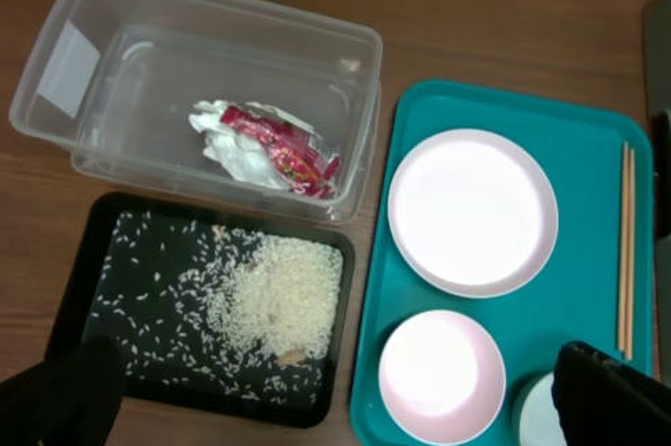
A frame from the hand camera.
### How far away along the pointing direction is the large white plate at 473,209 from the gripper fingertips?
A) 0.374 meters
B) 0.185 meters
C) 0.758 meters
A

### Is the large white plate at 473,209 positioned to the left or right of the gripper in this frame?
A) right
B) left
A

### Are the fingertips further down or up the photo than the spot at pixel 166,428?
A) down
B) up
B

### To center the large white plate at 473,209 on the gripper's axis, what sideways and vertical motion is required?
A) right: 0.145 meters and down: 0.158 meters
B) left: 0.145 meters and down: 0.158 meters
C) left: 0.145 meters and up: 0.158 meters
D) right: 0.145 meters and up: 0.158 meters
A

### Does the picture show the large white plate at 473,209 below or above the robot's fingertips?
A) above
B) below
A

